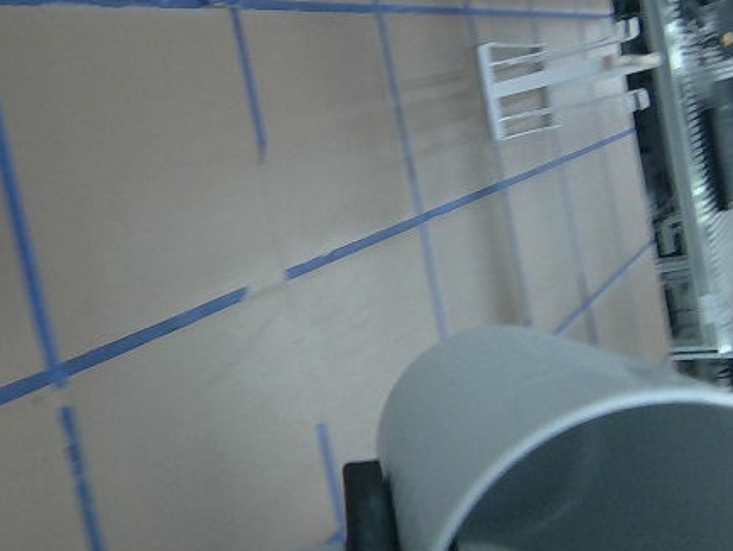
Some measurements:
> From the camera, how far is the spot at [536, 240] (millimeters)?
1173 millimeters
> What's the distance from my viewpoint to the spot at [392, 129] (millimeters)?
862 millimeters
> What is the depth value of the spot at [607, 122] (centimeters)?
152.4 centimeters
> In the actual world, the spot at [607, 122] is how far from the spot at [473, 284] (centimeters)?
70.0 centimeters
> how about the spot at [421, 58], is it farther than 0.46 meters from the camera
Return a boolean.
True
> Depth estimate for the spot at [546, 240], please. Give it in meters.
1.205 meters
